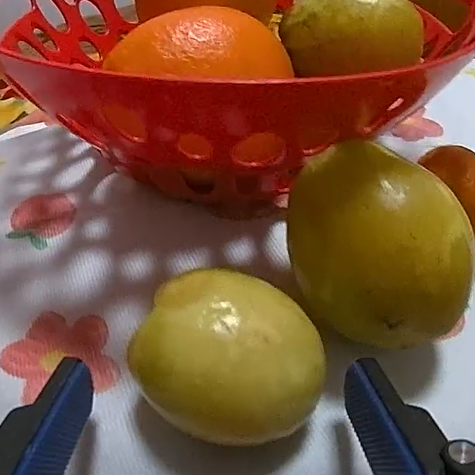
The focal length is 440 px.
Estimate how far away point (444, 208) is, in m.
0.113
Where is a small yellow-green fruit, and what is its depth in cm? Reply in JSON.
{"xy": [225, 356], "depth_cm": 9.9}
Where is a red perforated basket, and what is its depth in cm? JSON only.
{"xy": [225, 119], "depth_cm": 11.4}
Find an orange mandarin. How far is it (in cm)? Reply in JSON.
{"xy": [469, 186], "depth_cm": 15.2}
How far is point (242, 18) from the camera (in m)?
0.163
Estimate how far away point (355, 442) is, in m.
0.125
